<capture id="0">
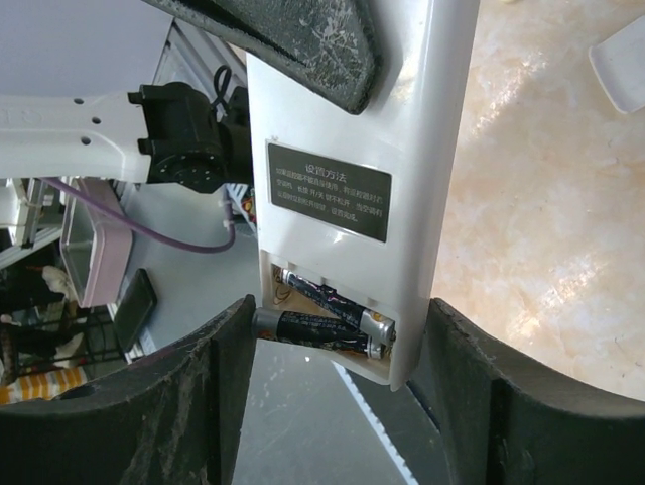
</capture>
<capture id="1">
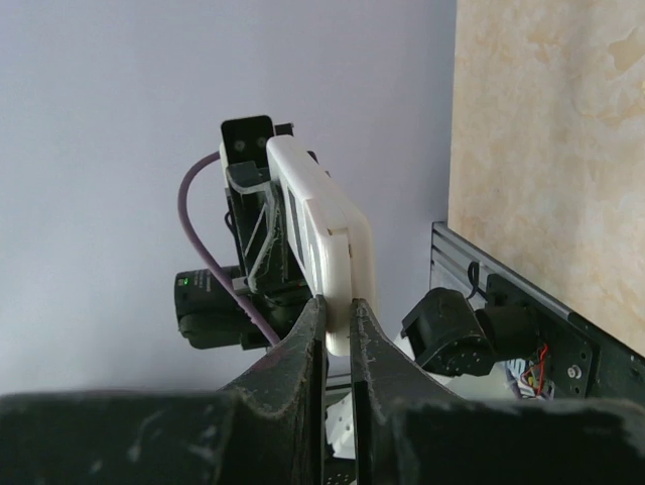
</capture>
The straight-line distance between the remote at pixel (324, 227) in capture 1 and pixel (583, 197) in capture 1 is 0.363 m.
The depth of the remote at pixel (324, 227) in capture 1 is 0.142 m.
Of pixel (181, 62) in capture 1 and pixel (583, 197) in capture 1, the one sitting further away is pixel (181, 62) in capture 1.
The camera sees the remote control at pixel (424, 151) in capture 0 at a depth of 0.087 m.
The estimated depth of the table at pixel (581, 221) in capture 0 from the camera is 0.275 m.
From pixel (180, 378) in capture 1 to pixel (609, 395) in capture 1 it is 0.667 m.
